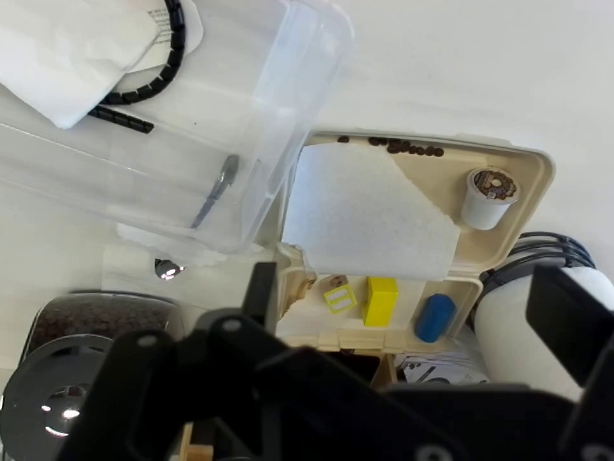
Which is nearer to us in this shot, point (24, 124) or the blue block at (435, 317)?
Point (24, 124)
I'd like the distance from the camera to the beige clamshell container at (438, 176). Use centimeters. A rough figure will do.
Approx. 46 cm
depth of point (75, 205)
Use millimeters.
Approx. 472 mm
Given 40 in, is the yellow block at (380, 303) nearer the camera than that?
Yes
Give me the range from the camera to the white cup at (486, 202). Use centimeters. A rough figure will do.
Approx. 43 cm
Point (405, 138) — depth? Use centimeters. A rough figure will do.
Approx. 43 cm
